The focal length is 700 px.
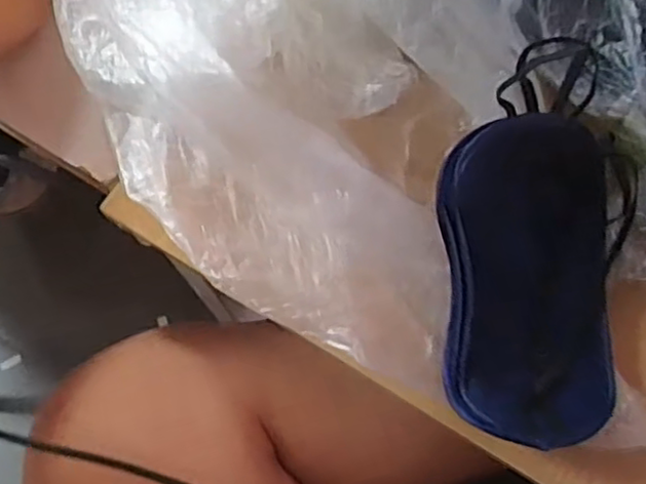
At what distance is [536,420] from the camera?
36.3 cm

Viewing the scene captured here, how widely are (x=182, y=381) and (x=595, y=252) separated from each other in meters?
0.254

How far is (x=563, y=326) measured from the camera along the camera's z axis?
1.252ft

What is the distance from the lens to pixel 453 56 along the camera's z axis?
1.301 feet

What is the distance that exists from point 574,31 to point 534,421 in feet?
0.678

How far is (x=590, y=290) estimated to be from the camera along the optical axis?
384 millimetres

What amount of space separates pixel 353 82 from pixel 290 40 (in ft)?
0.150

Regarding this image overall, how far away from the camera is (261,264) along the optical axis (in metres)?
0.383

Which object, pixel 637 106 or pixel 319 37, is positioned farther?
pixel 319 37

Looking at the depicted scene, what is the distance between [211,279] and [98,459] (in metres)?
0.119

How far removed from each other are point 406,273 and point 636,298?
0.129 m

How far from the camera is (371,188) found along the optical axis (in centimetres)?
37.1

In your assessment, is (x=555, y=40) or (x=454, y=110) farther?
(x=454, y=110)

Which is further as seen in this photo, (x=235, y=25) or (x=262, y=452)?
(x=262, y=452)

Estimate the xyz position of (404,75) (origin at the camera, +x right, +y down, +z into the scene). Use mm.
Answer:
(46, -94, 393)

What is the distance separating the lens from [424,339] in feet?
1.249

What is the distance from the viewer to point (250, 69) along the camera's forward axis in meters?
0.403

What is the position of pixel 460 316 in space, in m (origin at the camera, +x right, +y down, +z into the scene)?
(0.071, 0.039, 0.361)

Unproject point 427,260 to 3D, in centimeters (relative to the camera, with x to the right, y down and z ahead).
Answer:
(5.8, 1.1, 38.8)

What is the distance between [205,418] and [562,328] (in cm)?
21.3

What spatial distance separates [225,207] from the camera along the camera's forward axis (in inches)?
15.91
